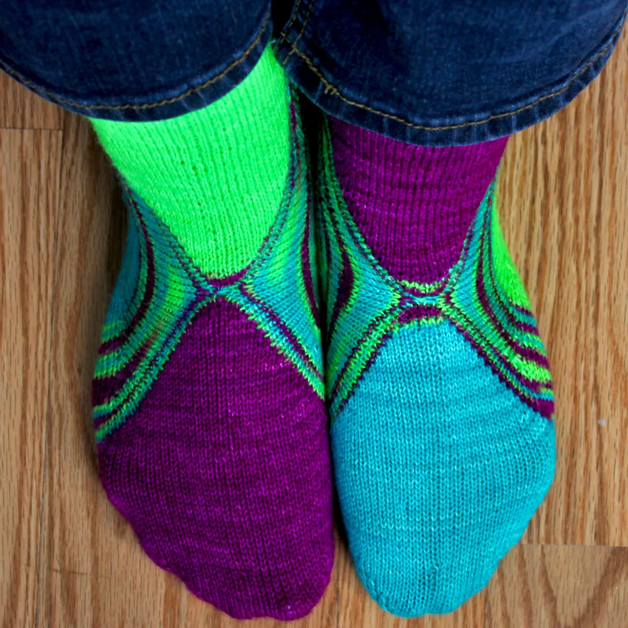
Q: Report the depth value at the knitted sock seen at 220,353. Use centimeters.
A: 44.0
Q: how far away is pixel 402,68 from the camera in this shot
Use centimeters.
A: 33.2
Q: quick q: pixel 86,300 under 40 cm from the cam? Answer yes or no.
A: No
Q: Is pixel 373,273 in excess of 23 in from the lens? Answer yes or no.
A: No
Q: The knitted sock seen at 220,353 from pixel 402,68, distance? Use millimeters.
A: 153
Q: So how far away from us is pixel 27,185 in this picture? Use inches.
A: 19.9
